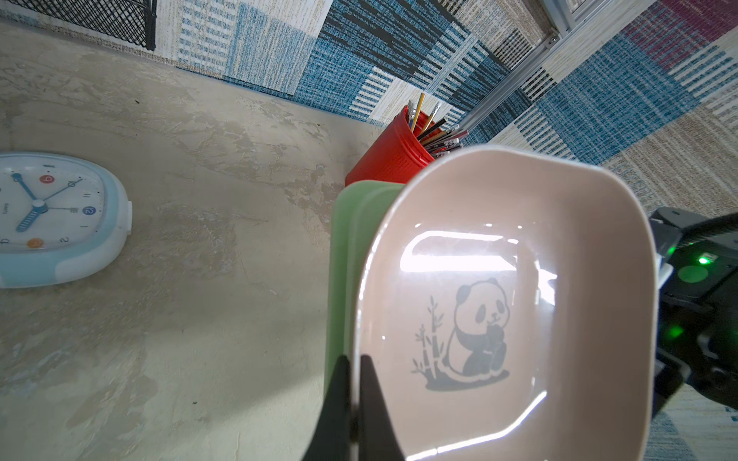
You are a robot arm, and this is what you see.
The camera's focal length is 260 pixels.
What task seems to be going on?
The gripper seems to be handling the panda-printed container, though the exact goal isn't clear.
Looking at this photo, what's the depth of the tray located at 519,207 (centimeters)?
13.2 cm
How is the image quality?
The scene is lit well enough to see clearly, with bright reflections on the shiny container and some blur on the nearest parts.
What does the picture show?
A pale pinkish container with a panda design is close to the camera above a worn, light-coloured surface, with a green object behind it, a red cup of pencils or pens, a blue and white clock, and patchwork-patterned walls.
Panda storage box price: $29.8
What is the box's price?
$29.8
